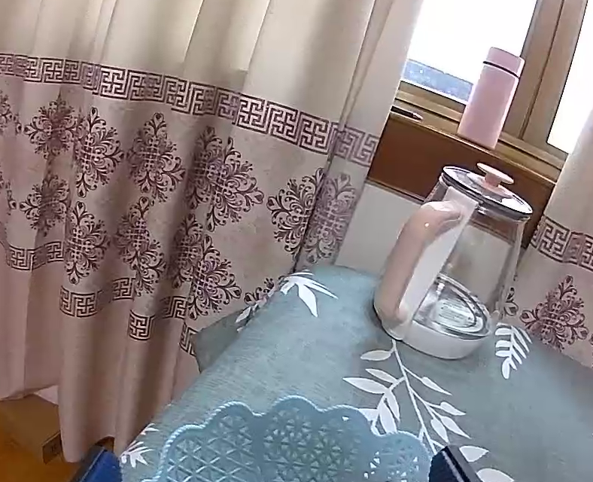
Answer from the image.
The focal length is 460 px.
Q: Do you think point (x=334, y=337) or point (x=360, y=10) is closer to the camera? Reply in plain English.
A: Point (x=334, y=337) is nearer.
Q: Give the depth of point (x=590, y=257) relative to the camera. Reply in plain English.
A: That's 604 mm.
Q: distance camera point (x=190, y=201)
Reply in plain English.
A: Point (x=190, y=201) sits about 744 mm away.
Q: For this image, determine the depth of point (x=407, y=74). Reply in plain English.
A: Point (x=407, y=74) sits about 821 mm away.
Q: For point (x=455, y=193) and point (x=353, y=409), which is farther from the camera? Reply in plain English.
A: It's point (x=455, y=193).
Q: Straight-line distance, point (x=455, y=193) to point (x=360, y=10)? Reply in plain English.
A: Roughly 317 mm.
Q: Not the pixel distance, the real one: how far is point (x=407, y=74) from point (x=353, y=409)? Reply in plain English.
A: That's roughly 715 mm.
